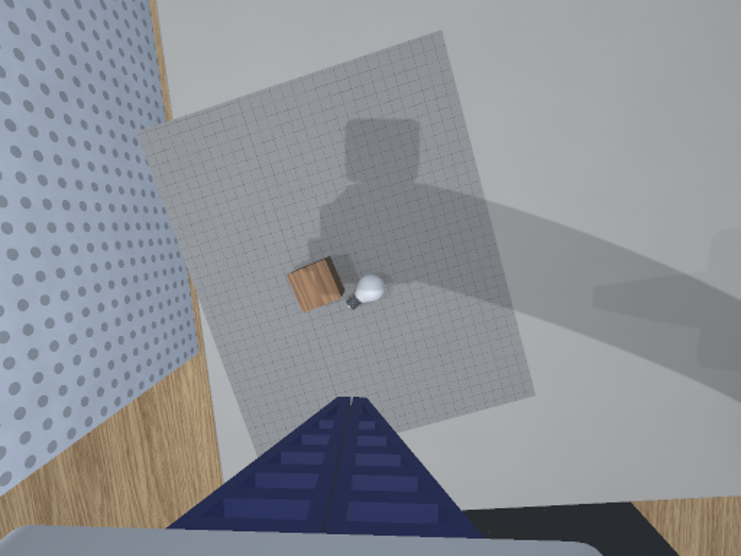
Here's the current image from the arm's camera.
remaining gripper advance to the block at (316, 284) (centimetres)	20.4
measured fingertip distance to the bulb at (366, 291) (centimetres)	21.7
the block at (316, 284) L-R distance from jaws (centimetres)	left by 4.8
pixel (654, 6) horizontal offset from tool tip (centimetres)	right by 25.0
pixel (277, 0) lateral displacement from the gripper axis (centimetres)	left by 8.4
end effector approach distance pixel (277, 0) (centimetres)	24.0
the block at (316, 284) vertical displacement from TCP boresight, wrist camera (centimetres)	up by 1.4
